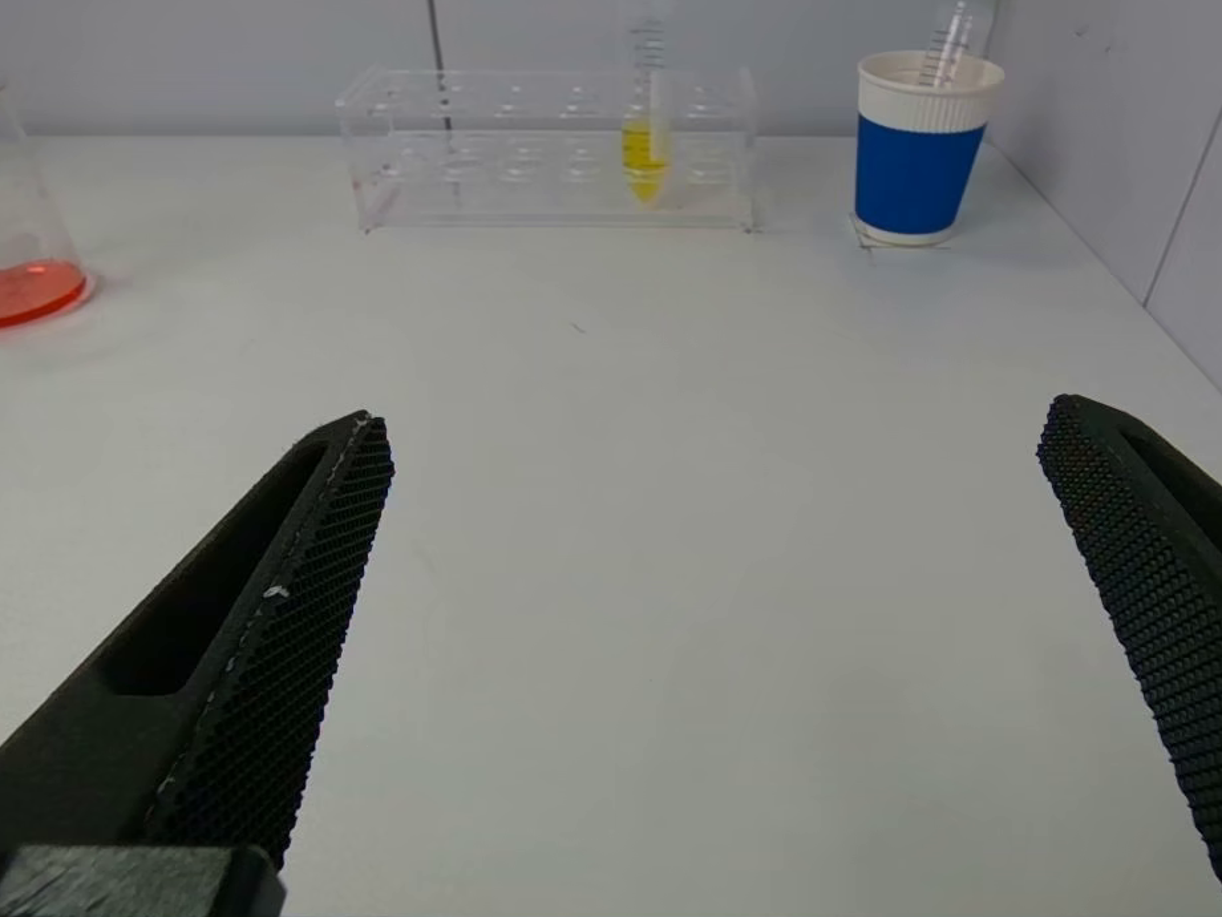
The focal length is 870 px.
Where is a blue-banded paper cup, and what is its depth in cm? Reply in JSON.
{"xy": [923, 121], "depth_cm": 45.0}
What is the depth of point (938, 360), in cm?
40.6
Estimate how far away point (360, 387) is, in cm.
38.7
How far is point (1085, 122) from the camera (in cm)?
50.7
